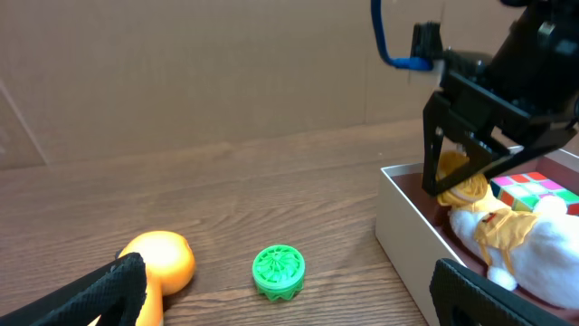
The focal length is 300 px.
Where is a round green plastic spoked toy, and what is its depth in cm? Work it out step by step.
Location: (278, 263)
Edge pixels: (278, 244), (278, 297)
Span in the image = 297 - 244 = 53 px
Physical span ≈ 5.3 cm
Distance = focal length * physical span / span in the image = 300 * 5.3 / 53 = 30.0 cm
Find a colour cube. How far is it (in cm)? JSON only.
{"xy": [519, 189], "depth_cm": 30.0}
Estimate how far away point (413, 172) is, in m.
0.302
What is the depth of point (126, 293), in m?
0.084
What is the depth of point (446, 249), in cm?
19.8
